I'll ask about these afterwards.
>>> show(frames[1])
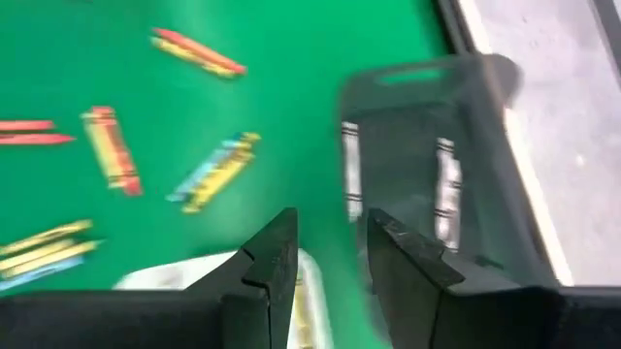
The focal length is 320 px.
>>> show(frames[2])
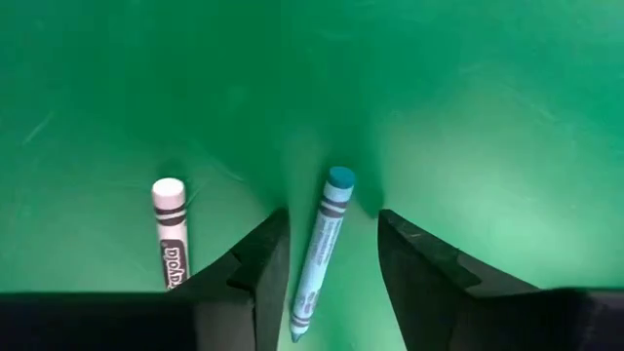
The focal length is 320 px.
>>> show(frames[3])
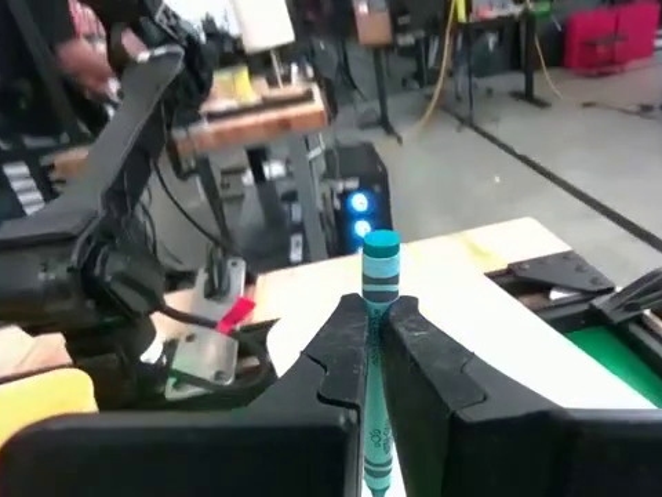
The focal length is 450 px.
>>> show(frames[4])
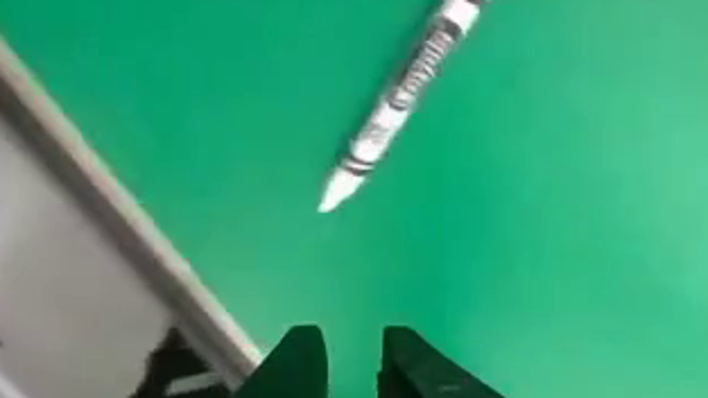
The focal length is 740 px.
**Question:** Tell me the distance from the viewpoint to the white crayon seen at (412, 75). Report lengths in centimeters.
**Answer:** Estimated at 18.6cm.

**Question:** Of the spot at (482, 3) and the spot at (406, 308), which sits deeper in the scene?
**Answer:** That would be the spot at (406, 308).

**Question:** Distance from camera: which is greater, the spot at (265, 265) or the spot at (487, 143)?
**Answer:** I'd go with the spot at (265, 265).

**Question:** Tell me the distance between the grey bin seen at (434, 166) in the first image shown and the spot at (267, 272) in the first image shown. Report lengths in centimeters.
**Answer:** About 26.5cm, straight-line.

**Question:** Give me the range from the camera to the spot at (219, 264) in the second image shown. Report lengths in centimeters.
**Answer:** About 6.7cm.

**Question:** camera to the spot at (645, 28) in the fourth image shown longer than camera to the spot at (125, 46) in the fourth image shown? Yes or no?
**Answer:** No

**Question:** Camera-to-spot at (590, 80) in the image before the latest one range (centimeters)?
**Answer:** That's 424.9cm.

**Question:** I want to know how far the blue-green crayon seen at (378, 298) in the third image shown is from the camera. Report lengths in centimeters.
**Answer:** Maybe 9.9cm.

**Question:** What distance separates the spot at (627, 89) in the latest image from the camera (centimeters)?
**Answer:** It's about 18.3cm away.

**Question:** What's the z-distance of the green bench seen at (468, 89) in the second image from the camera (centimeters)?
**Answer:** 8.6cm.

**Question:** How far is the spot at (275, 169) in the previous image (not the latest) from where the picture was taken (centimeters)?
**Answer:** Close to 294.1cm.

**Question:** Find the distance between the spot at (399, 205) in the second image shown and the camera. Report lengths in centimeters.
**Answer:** Somewhere near 10.6cm.

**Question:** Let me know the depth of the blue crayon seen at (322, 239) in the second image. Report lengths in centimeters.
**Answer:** Around 10.4cm.

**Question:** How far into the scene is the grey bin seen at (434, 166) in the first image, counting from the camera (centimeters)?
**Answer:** 29.6cm or so.

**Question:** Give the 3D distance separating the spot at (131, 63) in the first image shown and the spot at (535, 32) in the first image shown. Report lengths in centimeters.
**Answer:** The distance is about 40.9cm.

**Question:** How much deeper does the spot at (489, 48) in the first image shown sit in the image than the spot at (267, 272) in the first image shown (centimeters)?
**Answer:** Looks like 24.7cm.

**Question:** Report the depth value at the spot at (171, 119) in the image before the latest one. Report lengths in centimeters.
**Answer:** I'd estimate 42.8cm.

